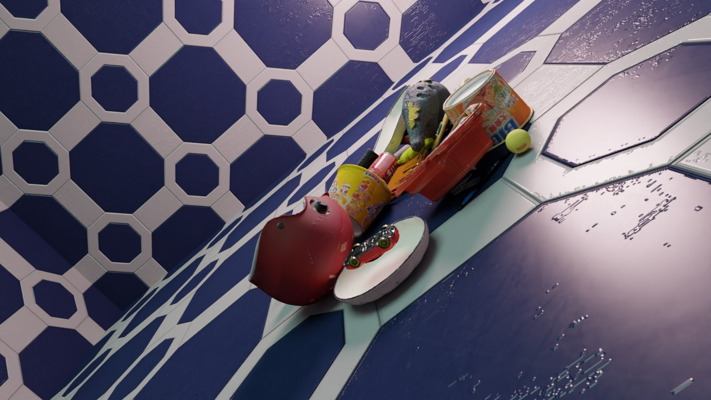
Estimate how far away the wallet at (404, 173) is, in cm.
116.8
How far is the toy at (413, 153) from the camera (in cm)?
125.5
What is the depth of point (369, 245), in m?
0.801
